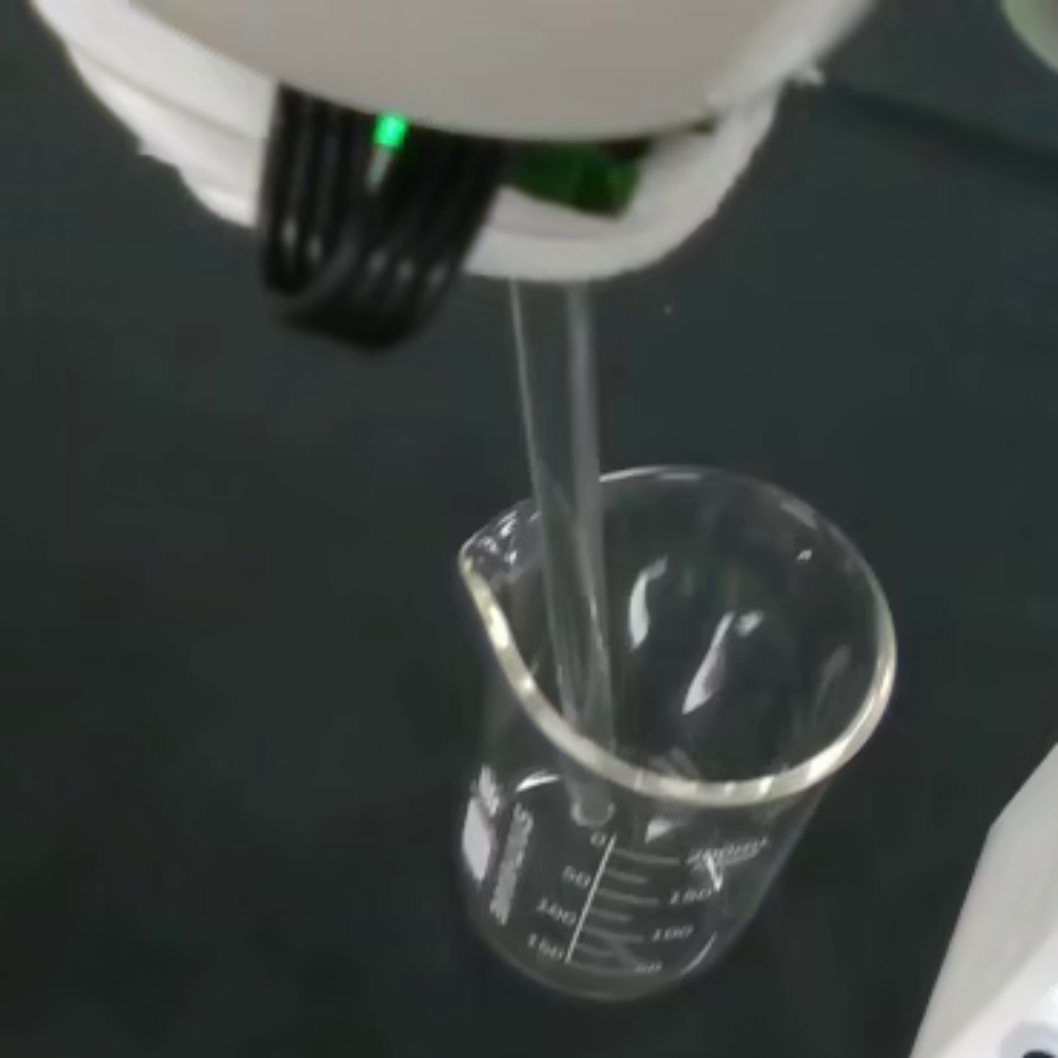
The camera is 35.0 cm above the work surface.
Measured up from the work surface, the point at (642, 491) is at 9.7 cm.
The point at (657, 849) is 7.5 cm above the work surface.
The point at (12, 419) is 0.0 cm above the work surface.
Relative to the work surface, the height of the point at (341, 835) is 0.0 cm.
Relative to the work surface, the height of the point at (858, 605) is 9.7 cm.
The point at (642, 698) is 3.8 cm above the work surface.
